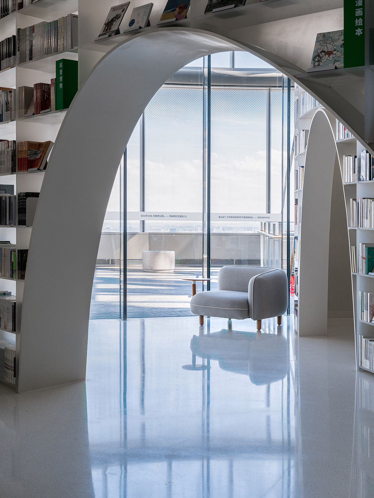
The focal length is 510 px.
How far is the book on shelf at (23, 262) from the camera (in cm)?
439.1
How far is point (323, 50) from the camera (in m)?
2.47
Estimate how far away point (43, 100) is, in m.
4.35
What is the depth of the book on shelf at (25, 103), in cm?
453.1
